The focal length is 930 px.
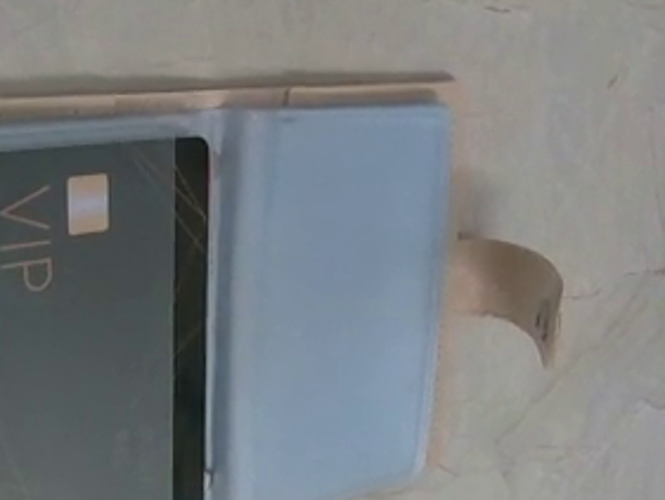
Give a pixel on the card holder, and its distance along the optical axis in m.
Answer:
[145, 385], 0.187 m

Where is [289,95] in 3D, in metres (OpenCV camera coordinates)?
(-0.010, -0.034, 0.208)

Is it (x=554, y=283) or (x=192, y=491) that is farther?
(x=554, y=283)

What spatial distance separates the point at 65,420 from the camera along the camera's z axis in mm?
176

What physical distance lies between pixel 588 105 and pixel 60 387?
17.9cm

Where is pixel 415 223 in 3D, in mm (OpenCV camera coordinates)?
(19, -6, 230)

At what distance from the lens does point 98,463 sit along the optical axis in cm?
18.3

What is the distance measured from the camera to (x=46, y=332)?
0.555 ft

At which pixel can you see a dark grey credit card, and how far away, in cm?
[79, 361], 17.5 cm

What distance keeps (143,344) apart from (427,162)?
8.6cm

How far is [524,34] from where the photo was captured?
256 millimetres

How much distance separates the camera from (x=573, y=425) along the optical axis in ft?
1.035

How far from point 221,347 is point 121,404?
2.7cm

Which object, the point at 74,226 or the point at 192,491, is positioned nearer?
the point at 74,226

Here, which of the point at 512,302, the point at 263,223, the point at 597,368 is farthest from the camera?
the point at 597,368

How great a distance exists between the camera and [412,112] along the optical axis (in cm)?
22.5

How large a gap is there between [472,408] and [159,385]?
0.384 ft

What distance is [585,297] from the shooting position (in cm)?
30.4

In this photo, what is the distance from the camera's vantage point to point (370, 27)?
22.0cm
